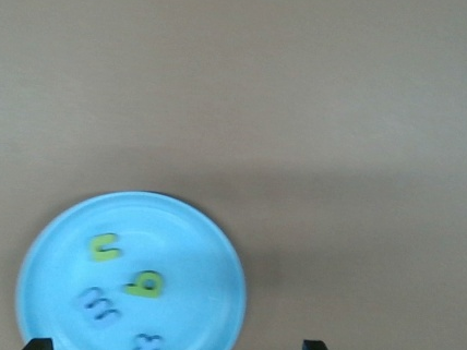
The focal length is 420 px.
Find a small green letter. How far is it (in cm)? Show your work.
Pixel: (148, 281)
Edges: (132, 284), (162, 284)
Size in the image = 162 - 132 = 30 px
Actual size: about 2.8 cm
Depth = focal length * actual size / size in the image = 420 * 2.8 / 30 = 39.2 cm
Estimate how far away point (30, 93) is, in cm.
36.7
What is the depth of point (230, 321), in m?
0.398
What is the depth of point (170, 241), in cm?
39.6
